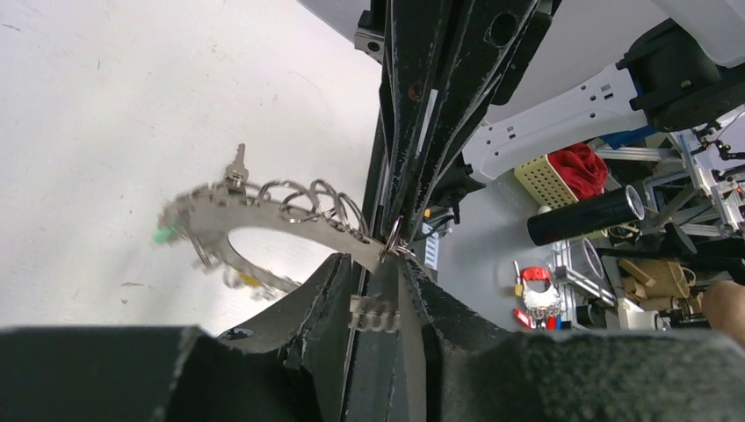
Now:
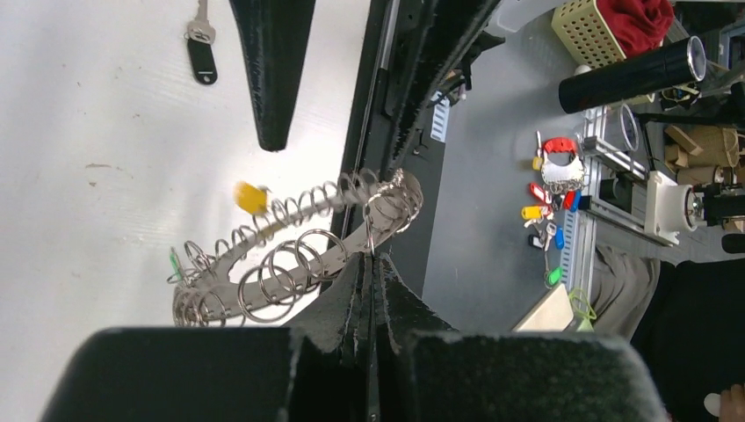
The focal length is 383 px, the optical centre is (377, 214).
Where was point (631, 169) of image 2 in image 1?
[600, 296]
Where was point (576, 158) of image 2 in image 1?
[551, 286]
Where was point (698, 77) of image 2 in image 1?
[640, 217]
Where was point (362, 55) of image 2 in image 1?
[365, 195]
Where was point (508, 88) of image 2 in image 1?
[485, 223]
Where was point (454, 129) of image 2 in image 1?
[444, 259]
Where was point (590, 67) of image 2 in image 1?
[550, 207]
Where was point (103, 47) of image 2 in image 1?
[156, 183]
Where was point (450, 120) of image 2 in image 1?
[439, 250]
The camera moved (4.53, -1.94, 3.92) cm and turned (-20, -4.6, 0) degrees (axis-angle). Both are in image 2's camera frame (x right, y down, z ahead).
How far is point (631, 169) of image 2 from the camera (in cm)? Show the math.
In image 1: (600, 296)
Lens distortion: small
Without the rotation = (600, 296) rotated by (20, 4.6, 0) degrees = (640, 161)
Shift in x = 640 − 631 = 9 px, too small to triangulate
Depth ≈ 85.2 cm
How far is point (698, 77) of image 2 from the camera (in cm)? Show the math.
In image 1: (640, 217)
Lens distortion: small
Without the rotation = (640, 217) rotated by (20, 4.6, 0) degrees = (707, 73)
Shift in x = 707 − 698 = 9 px, too small to triangulate
Depth ≈ 58.8 cm
